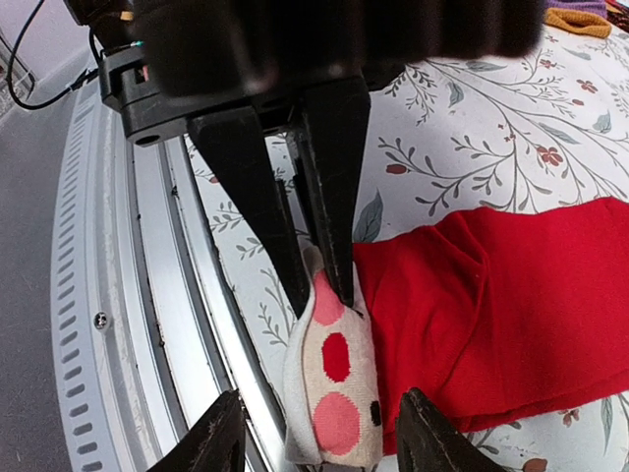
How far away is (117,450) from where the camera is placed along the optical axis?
0.12m

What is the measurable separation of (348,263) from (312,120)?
4.8 centimetres

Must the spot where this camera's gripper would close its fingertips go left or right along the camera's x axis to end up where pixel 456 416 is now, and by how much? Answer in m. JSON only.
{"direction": "right", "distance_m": 0.049}

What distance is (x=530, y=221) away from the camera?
0.13m

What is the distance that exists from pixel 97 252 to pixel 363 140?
0.18m

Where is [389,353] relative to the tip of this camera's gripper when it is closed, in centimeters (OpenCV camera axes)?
(2.5, -0.9, 2.1)

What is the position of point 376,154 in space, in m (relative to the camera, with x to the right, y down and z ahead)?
(0.033, -0.043, 0.176)

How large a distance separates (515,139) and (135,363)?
0.24 meters

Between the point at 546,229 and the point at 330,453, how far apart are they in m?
0.13

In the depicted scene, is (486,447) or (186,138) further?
(186,138)

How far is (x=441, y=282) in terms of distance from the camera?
11.8 cm

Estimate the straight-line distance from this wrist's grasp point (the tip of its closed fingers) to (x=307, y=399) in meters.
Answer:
0.006

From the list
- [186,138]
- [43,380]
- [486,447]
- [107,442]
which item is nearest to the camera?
[486,447]

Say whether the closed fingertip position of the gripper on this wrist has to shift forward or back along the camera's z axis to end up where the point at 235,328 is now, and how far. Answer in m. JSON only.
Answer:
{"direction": "forward", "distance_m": 0.051}

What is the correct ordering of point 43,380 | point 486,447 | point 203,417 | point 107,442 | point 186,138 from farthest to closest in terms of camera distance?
point 186,138
point 43,380
point 107,442
point 486,447
point 203,417

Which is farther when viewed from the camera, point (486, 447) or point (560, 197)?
point (560, 197)

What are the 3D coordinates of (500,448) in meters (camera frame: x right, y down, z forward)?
(0.070, 0.082, 0.096)

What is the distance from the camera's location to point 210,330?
0.15 meters

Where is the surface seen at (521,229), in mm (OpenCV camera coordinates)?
(91, -2, 129)

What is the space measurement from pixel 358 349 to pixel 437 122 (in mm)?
139

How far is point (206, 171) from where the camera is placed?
0.20 meters

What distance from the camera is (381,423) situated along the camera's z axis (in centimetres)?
9.8

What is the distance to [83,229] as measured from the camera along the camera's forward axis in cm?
19.8

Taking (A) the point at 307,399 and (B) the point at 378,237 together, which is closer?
(A) the point at 307,399

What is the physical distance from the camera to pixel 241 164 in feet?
0.29

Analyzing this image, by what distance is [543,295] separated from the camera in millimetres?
114

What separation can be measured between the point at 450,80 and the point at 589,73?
0.12 metres
